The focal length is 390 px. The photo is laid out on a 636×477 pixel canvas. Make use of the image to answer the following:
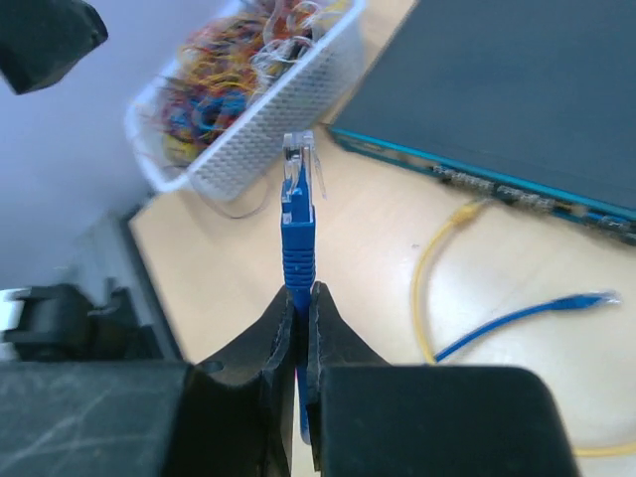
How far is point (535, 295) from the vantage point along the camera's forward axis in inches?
12.92

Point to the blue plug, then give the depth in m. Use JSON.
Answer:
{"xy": [299, 171], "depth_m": 0.105}

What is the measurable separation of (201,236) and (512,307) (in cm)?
40.7

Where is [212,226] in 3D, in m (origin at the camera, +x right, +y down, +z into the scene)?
(-0.153, -0.022, 0.556)

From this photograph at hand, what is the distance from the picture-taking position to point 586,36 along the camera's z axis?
1.168 ft

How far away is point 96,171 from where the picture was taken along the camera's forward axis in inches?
25.93

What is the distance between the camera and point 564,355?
30.1 cm

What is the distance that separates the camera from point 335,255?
1.440 ft

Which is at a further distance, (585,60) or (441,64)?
(441,64)

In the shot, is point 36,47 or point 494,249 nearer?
point 36,47

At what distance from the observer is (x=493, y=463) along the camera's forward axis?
1.14 inches

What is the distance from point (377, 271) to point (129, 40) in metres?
0.50

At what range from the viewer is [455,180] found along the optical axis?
1.252 ft

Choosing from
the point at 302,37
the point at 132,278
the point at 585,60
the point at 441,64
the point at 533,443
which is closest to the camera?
the point at 533,443

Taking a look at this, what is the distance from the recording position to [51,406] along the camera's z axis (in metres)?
0.03

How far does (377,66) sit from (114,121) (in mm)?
429

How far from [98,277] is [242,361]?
2.139 feet

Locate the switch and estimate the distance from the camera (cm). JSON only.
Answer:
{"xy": [517, 89], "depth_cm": 36.8}

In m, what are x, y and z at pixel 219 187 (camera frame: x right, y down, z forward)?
(-0.131, -0.070, 0.509)
